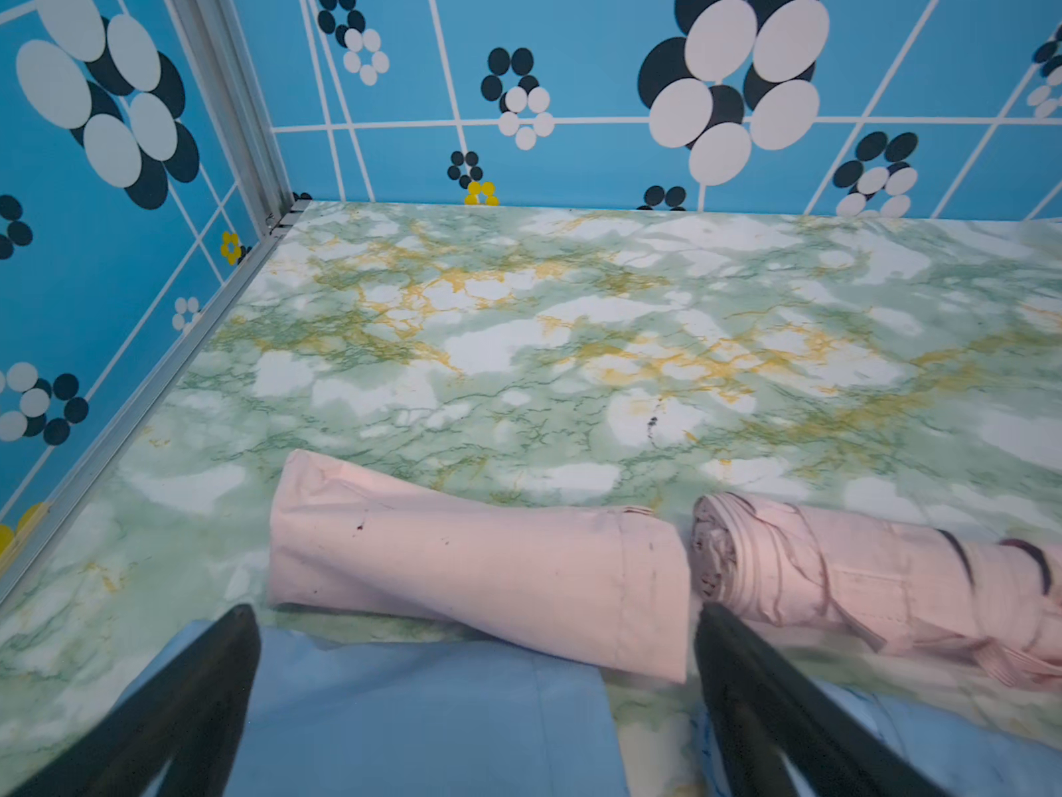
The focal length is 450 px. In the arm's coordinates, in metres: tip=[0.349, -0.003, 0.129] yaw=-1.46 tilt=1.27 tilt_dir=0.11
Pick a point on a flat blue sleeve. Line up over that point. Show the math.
Flat blue sleeve: at (395, 718)
Going straight down, the gripper lands at: (474, 722)
Error right in the picture ≈ -0.028 m
Error up in the picture ≈ 0.001 m
Picture right, in the arm's axes = (cos(yaw), sin(yaw)) = (cos(-1.46), sin(-1.46)) = (0.111, -0.994)
Picture up, in the arm's axes = (-sin(yaw), cos(yaw)) = (0.994, 0.111)
Move = error right * picture right + error up * picture up = -0.028 * (0.111, -0.994) + 0.001 * (0.994, 0.111) = (-0.002, 0.028) m
New position = tip + move = (0.349, -0.003) + (-0.002, 0.028) = (0.347, 0.025) m
Distance to move = sqrt((-0.002)^2 + 0.028^2) = 0.028 m
Already lined up (within 0.02 m)? 0.028 >= 0.02, so no
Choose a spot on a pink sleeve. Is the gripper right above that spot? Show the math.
Pink sleeve: at (465, 565)
Going straight down, the gripper lands at: (474, 722)
Error right in the picture ≈ -0.002 m
Error up in the picture ≈ 0.046 m
Picture right, in the arm's axes = (cos(yaw), sin(yaw)) = (cos(-1.46), sin(-1.46)) = (0.111, -0.994)
Picture up, in the arm's axes = (-sin(yaw), cos(yaw)) = (0.994, 0.111)
Move = error right * picture right + error up * picture up = -0.002 * (0.111, -0.994) + 0.046 * (0.994, 0.111) = (0.046, 0.007) m
New position = tip + move = (0.349, -0.003) + (0.046, 0.007) = (0.395, 0.004) m
Distance to move = sqrt(0.046^2 + 0.007^2) = 0.047 m
Lined up (within 0.02 m)? 0.047 >= 0.02, so no
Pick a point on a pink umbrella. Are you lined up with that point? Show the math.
Pink umbrella: at (887, 586)
Going straight down, the gripper lands at: (474, 722)
Error right in the picture ≈ 0.160 m
Error up in the picture ≈ 0.037 m
Picture right, in the arm's axes = (cos(yaw), sin(yaw)) = (cos(-1.46), sin(-1.46)) = (0.111, -0.994)
Picture up, in the arm's axes = (-sin(yaw), cos(yaw)) = (0.994, 0.111)
Move = error right * picture right + error up * picture up = 0.160 * (0.111, -0.994) + 0.037 * (0.994, 0.111) = (0.055, -0.155) m
New position = tip + move = (0.349, -0.003) + (0.055, -0.155) = (0.404, -0.158) m
Distance to move = sqrt(0.055^2 + (-0.155)^2) = 0.164 m
Lined up (within 0.02 m)? 0.164 >= 0.02, so no
